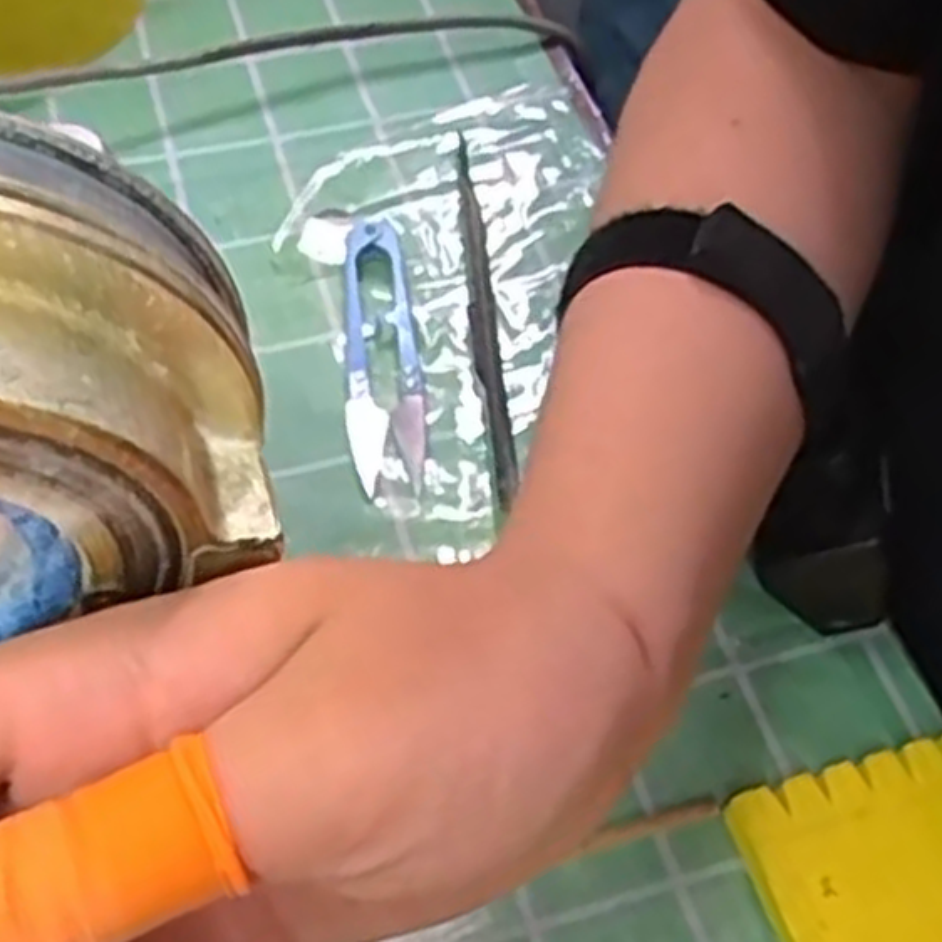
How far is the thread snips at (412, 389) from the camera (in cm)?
38.6
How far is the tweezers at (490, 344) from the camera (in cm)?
39.7
